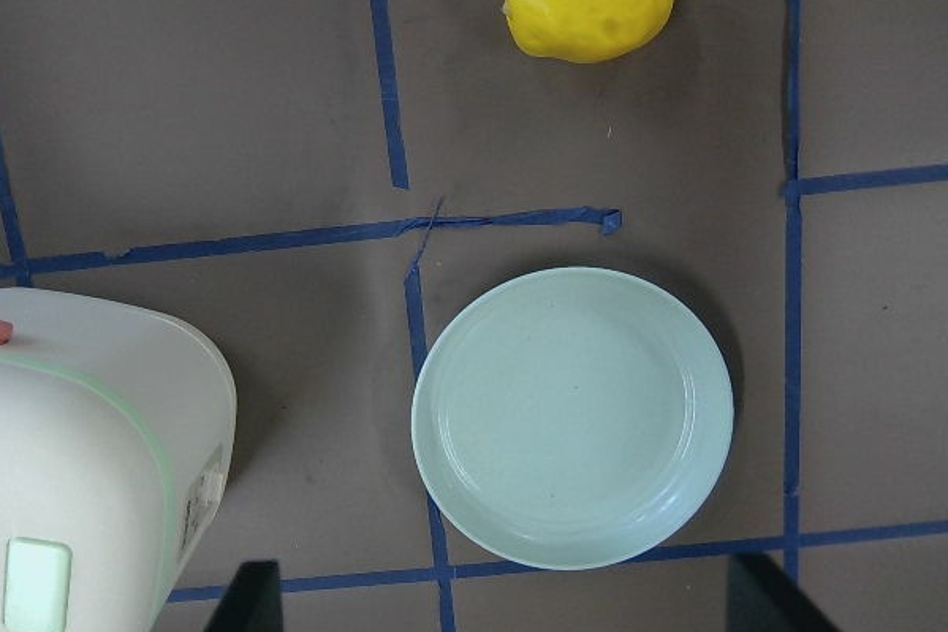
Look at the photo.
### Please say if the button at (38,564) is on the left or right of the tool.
left

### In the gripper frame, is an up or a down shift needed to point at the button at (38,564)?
down

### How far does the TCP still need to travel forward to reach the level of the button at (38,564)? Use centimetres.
13.7

